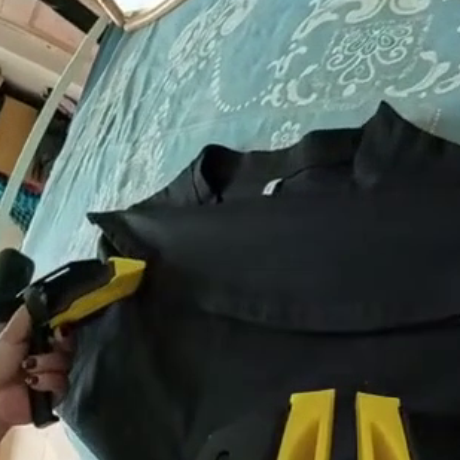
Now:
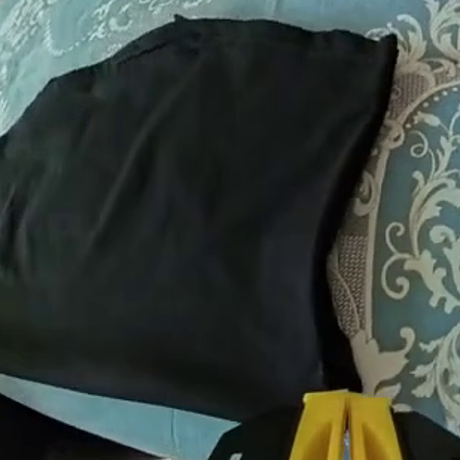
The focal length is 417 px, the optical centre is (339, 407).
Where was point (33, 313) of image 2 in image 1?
[154, 459]
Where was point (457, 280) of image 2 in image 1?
out of view
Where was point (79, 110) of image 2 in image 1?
[239, 212]
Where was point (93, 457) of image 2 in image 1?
out of view
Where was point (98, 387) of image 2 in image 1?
out of view
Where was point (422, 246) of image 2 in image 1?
out of view
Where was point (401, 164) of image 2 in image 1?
out of view
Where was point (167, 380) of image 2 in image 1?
out of view
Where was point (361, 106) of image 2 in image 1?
out of view
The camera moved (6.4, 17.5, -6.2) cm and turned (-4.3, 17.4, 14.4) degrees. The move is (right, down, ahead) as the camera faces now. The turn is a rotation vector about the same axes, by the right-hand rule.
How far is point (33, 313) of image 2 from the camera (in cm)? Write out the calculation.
Match in image 1: (154, 459)
Lens distortion: too large to triangulate
Depth ≈ 36.2 cm
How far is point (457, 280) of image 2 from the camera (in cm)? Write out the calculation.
Match in image 1: out of view, so can't triangulate
Depth ≈ 24.6 cm
